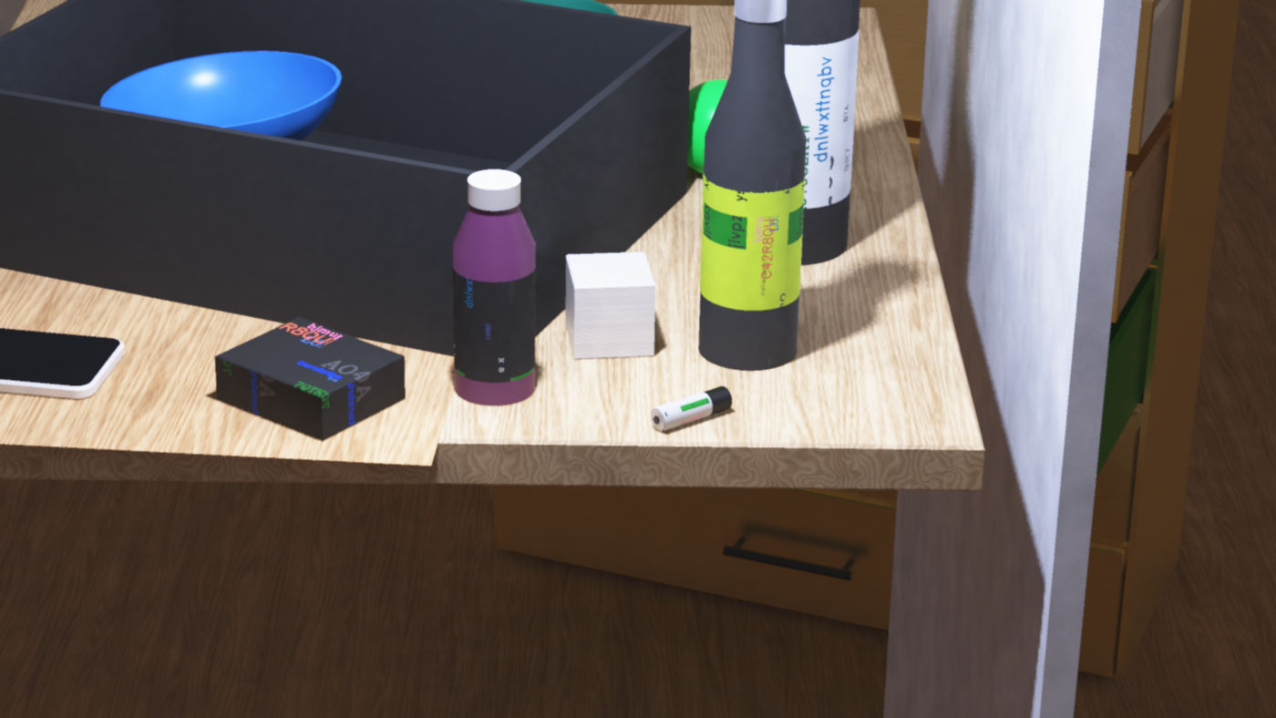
The range from the camera to the bottle at (753, 202) is 1.75m.
For the block at (610, 305) versus pixel (676, 631), the deeper object is pixel (676, 631).
The estimated distance from pixel (727, 233) to pixel (1043, 228) is 0.19m.
The depth at the battery at (691, 408) is 1.72m.
